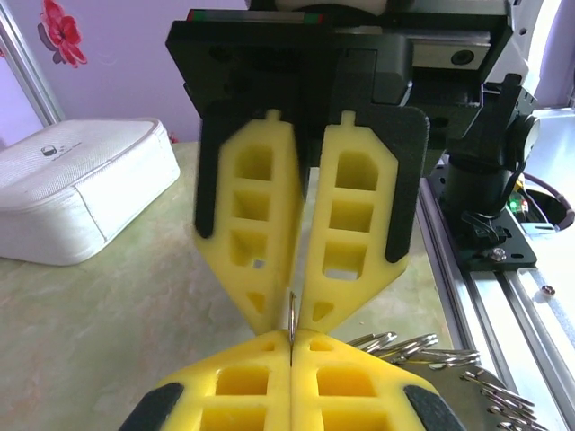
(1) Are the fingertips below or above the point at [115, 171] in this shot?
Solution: Below.
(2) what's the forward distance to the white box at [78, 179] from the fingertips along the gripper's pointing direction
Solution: 31.4cm.
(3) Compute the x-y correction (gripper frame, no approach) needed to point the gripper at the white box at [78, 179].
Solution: 25.8cm left, 9.4cm down.
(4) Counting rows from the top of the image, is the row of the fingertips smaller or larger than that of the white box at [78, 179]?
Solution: Larger.
